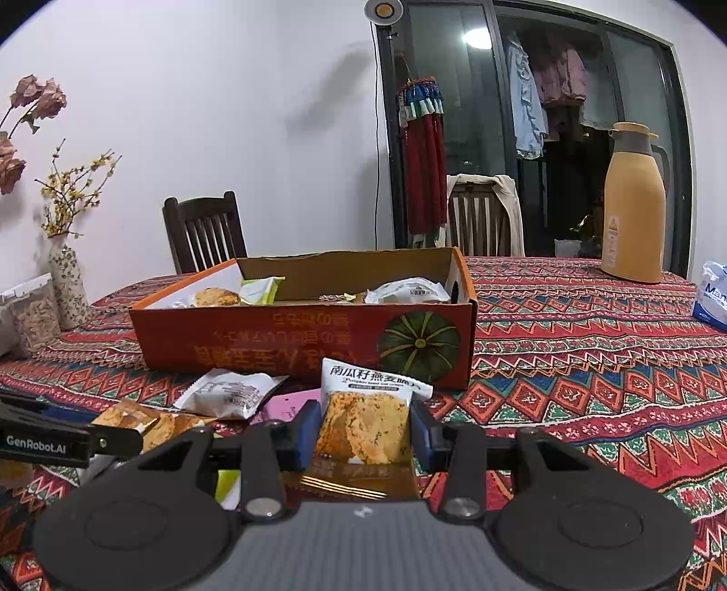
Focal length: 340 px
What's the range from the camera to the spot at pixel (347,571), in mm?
41 millimetres.

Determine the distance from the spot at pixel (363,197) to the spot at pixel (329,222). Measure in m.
0.247 metres.

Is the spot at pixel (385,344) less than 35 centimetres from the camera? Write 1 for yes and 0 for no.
1

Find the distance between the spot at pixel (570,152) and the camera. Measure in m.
2.716 metres.

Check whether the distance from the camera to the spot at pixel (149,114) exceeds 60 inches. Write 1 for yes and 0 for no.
0

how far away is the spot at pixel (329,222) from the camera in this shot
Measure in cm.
192.1 centimetres.

